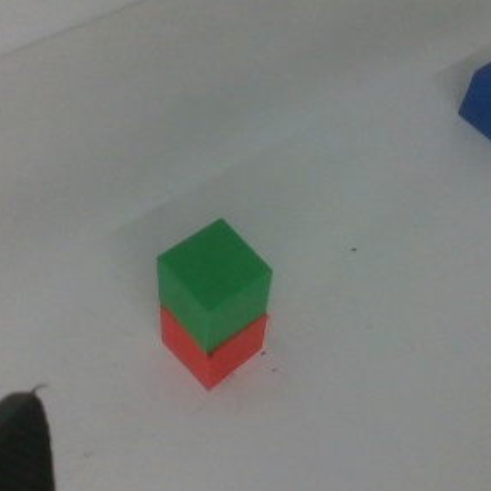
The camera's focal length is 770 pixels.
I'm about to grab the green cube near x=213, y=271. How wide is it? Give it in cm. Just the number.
6.5

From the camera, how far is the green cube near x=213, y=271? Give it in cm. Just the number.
44.9

